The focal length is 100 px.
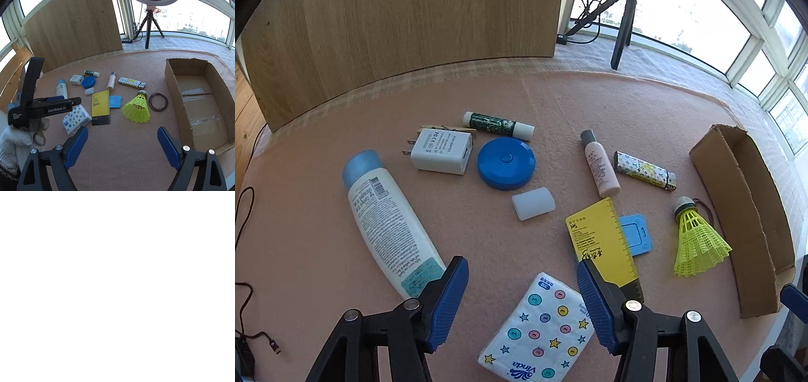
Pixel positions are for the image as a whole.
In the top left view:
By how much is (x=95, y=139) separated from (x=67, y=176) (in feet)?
0.618

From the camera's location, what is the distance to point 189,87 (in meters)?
0.235

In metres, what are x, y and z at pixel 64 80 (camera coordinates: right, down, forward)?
(-0.221, -0.065, 0.363)

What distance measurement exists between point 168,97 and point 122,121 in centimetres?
13.7

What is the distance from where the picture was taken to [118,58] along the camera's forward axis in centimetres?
38.9

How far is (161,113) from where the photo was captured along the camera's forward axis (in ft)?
0.719

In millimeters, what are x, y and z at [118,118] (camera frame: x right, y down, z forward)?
(2, 56, 238)

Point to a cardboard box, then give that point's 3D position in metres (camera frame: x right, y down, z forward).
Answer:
(170, 78), at (0.135, -0.045, 0.228)

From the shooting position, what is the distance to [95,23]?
0.352 metres

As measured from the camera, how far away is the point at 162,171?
141 mm

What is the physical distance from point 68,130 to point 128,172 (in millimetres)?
173

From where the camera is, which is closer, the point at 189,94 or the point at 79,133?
the point at 79,133

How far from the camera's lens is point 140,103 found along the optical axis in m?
0.194

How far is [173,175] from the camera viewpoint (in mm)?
128

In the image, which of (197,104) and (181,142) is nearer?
(181,142)

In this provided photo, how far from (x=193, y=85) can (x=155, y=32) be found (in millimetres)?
428

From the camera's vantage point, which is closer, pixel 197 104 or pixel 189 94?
pixel 197 104

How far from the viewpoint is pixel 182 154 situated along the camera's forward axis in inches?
2.22
